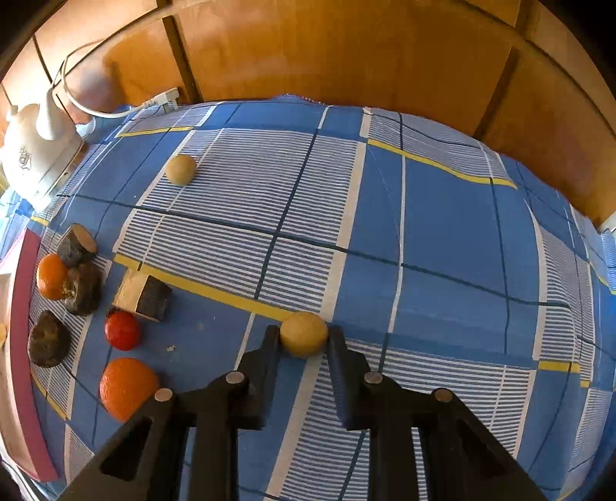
### If a cloth is pulled across the picture starting from the left edge, which gets covered first: the red tomato at x=120, y=326 or the yellow fruit at x=302, y=331?
Options: the red tomato | the yellow fruit
the red tomato

### Setting something down next to the red tomato at x=120, y=326 but not between the red tomato at x=120, y=326 and the yellow fruit at x=302, y=331, which side of the red tomato at x=120, y=326 should it go, right or left?
Options: right | left
left

